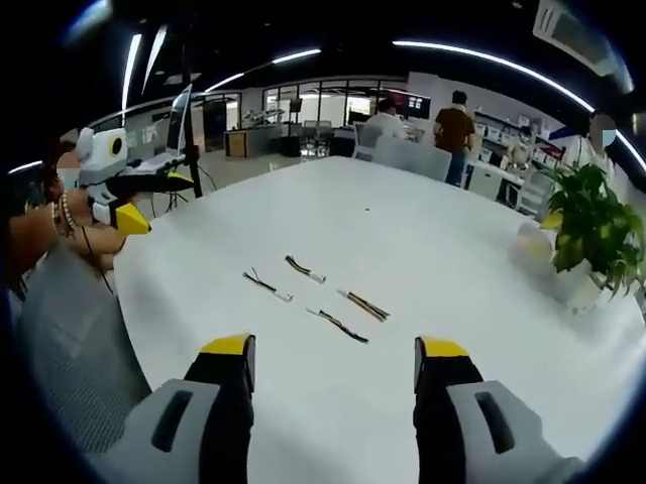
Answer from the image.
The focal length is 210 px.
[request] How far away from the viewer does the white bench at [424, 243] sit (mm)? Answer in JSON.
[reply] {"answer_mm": 437}
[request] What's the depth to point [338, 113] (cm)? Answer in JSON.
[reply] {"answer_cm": 525.0}
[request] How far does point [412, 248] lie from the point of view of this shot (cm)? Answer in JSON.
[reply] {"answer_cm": 42.0}
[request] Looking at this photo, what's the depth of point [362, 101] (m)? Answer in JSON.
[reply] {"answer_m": 4.882}
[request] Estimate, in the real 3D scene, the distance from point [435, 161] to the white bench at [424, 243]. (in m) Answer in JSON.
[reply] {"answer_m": 0.755}
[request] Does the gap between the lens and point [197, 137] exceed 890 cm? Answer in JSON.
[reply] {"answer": false}
